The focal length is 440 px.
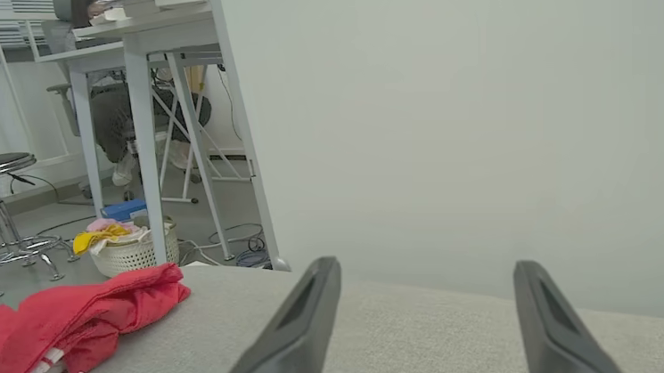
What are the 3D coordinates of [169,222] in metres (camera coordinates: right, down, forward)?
(-0.592, 0.138, 1.740)

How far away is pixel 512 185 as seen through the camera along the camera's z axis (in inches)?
24.42

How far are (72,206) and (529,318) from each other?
331.0 centimetres

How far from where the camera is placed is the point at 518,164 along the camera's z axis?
606mm

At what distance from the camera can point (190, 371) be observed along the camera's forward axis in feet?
1.324

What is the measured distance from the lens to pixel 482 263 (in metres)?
0.686

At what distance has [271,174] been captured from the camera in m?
0.893

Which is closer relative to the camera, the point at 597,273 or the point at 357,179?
the point at 597,273

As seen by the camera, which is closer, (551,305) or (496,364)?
(551,305)

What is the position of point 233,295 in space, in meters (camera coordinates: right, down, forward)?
(-0.117, 0.133, 0.546)

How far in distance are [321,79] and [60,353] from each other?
0.525 metres

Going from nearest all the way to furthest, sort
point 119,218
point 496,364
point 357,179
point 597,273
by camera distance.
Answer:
point 496,364 < point 597,273 < point 357,179 < point 119,218

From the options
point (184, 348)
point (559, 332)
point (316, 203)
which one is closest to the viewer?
point (559, 332)

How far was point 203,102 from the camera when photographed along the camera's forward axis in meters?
2.809

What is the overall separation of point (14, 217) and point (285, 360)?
11.164 feet

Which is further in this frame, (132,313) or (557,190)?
(557,190)

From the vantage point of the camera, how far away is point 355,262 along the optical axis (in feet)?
2.770

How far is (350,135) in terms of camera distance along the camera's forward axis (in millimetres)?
759

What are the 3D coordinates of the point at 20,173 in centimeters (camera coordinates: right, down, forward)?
(-187.8, -6.8, 300.2)

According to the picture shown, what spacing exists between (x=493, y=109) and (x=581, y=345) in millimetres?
580

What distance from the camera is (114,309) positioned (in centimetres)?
44.5

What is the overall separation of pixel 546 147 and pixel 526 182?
0.194ft

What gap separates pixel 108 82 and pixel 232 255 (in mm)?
1465
